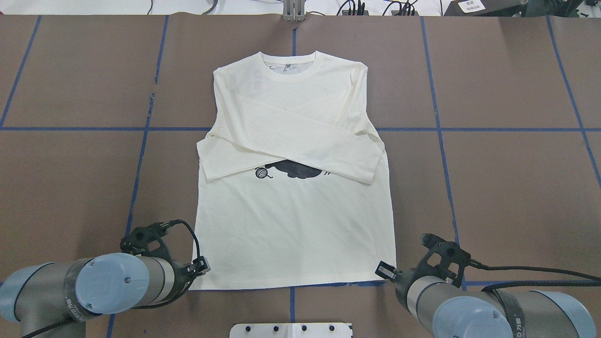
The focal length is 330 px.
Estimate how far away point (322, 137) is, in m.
0.88
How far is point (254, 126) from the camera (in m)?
0.90
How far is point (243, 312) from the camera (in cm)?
73.6
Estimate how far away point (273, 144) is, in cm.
87.7
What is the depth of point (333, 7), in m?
1.20
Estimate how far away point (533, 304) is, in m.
0.41
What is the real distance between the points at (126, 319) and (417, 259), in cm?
67.8
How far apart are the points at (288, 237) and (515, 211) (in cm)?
57.3
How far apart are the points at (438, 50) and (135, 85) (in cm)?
90.1
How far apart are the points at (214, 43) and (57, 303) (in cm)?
79.5
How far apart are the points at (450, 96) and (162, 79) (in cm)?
82.9
